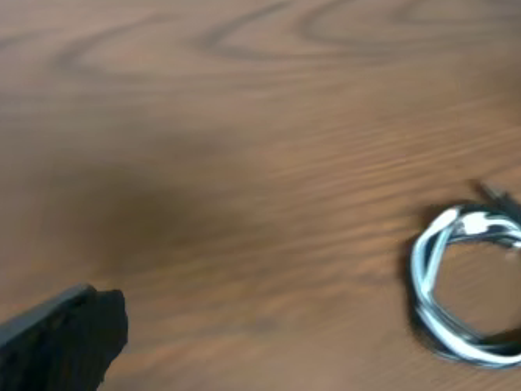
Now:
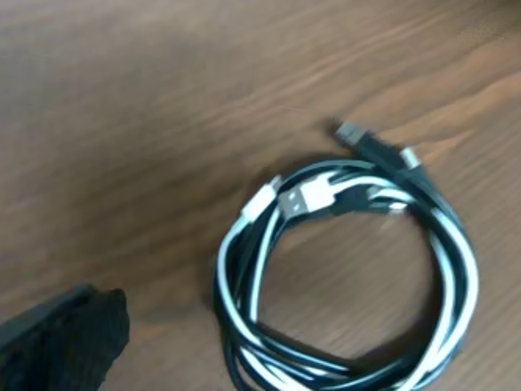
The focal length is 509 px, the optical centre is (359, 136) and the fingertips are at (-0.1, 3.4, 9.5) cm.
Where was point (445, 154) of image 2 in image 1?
out of view
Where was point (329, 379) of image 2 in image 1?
[473, 342]
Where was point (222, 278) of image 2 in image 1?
[417, 259]
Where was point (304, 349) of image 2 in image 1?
[458, 321]
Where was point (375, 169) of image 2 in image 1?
[509, 216]
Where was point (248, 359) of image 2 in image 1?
[427, 316]
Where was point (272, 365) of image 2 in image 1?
[441, 324]
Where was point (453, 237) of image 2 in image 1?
out of view
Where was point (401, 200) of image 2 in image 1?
out of view
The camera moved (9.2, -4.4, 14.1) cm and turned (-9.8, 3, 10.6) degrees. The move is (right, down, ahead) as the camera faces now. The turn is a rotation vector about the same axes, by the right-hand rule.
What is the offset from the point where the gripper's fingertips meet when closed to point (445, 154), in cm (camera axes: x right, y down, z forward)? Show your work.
Match in image 1: out of view, so can't triangulate
Depth ≈ 30.1 cm
Right of the camera = (x - centre x) * depth / focal length = (445 - 359) * 30.1 / 509 = 5.1 cm
Down from the camera = (y - centre y) * depth / focal length = (154 - 136) * 30.1 / 509 = 1.1 cm
Offset = (right, down, depth) - fingertips = (5.1, 1.1, 30.1) - (-0.1, 3.4, 9.5) = (5.2, -2.3, 20.6) cm
Between the fingers? no
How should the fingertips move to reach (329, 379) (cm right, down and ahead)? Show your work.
Match in image 1: (473, 342)
Lens distortion: small
Corrected for the turn = (473, 342) rotated by (9.8, -3, -10.6) degrees = (467, 225)
Disparity in y = 225 - 379 = -154 px
Pixels from centre = 225 - 136 = 89 px
Depth = (focal length * move down - pixels from centre * move ahead) / disparity = (509 * (-4.4) - 89 * 14.1) / (-154) = (-2239.6 - 1254.9) / (-154) = -3494.5 / (-154) = 22.7 cm
Right of the camera = (x - centre x) * depth / focal length = (329 - 359) * 22.7 / 509 = -1.3 cm
Down from the camera = (y - centre y) * depth / focal length = (379 - 136) * 22.7 / 509 = 10.8 cm
Offset = (right, down, depth) - fingertips = (-1.3, 10.8, 22.7) - (-0.1, 3.4, 9.5) = (-1.2, 7.4, 13.2) cm
Between the fingers? no
